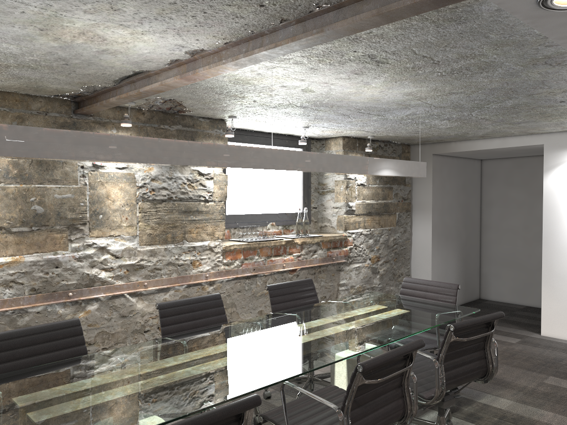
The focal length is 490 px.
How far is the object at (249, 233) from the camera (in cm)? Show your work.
Edges: (239, 233), (260, 233)
True size ≈ 19.6 cm
Size in the image = 260 - 239 = 21 px
Distance = focal length * true size / size in the image = 490 * 19.6 / 21 = 457.3 cm
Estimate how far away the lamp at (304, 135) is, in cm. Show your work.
Edges: (306, 126), (302, 145)
True size ≈ 18.7 cm
Size in the image = sqrt((306 - 302)^2 + (145 - 126)^2) = 19 px
Distance = focal length * true size / size in the image = 490 * 18.7 / 19 = 482.3 cm
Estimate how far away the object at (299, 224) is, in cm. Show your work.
Edges: (299, 208), (299, 237)
True size ≈ 29.0 cm
Size in the image = 237 - 208 = 29 px
Distance = focal length * true size / size in the image = 490 * 29.0 / 29 = 490.0 cm
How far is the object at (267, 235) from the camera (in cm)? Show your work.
Edges: (257, 234), (275, 235)
True size ≈ 18.0 cm
Size in the image = sqrt((275 - 257)^2 + (235 - 234)^2) = 18 px
Distance = focal length * true size / size in the image = 490 * 18.0 / 18 = 490.0 cm
